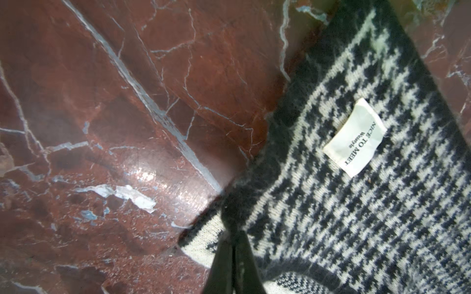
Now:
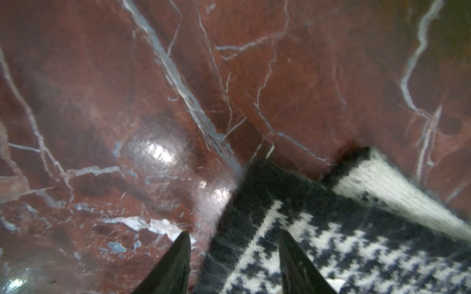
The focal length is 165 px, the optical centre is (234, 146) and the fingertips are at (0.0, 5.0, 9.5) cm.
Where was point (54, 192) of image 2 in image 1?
[35, 167]
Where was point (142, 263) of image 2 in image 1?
[112, 230]
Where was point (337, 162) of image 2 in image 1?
[253, 127]
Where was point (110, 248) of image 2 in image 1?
[83, 217]
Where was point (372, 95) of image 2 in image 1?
[263, 77]
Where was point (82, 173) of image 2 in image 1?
[58, 149]
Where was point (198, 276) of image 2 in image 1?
[162, 238]
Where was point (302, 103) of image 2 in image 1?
[217, 85]
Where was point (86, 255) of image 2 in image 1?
[61, 226]
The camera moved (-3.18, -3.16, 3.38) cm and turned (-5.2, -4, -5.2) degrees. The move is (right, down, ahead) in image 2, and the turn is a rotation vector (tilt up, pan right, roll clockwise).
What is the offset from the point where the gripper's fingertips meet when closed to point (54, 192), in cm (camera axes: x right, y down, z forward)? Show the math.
Match in image 1: (35, 167)
Lens distortion: small
With the camera's turn undone = (35, 167) rotated by (5.2, 4, 5.2) degrees = (61, 135)
Shift in y = 135 - 192 = -57 px
Pixels from centre = 135 - 146 = -11 px
Depth = (focal length · move down - pixels from centre · move ahead) / shift = (165 · (-3.16) - (-11) · 3.38) / (-57) = (-521.4 - (-37.18)) / (-57) = -484.22 / (-57) = 8.5 cm
Right of the camera = (x - centre x) · depth / focal length = (54 - 234) · 8.5 / 165 = -9.3 cm
Down from the camera = (y - centre y) · depth / focal length = (192 - 146) · 8.5 / 165 = 2.4 cm
From the fingertips = (right, down, depth) - fingertips = (-9.3, 2.4, 8.5) - (0.0, 5.0, 9.5) = (-9.3, -2.6, -1.0) cm
Would closing now pinch that exact spot? no
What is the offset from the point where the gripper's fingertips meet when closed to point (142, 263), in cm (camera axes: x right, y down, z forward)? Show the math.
Match in image 1: (112, 230)
Lens distortion: small
With the camera's turn undone = (112, 230) rotated by (5.2, 4, 5.2) degrees = (127, 199)
Shift in y = 199 - 263 = -64 px
Pixels from centre = 199 - 146 = 53 px
Depth = (focal length · move down - pixels from centre · move ahead) / shift = (165 · (-3.16) - 53 · 3.38) / (-64) = (-521.4 - 179.14) / (-64) = -700.54 / (-64) = 10.9 cm
Right of the camera ≈ -6.1 cm
Down from the camera ≈ 7.3 cm
From the fingertips = (right, down, depth) - fingertips = (-6.1, 7.3, 10.9) - (0.0, 5.0, 9.5) = (-6.1, 2.3, 1.4) cm
Would closing now pinch that exact spot? no
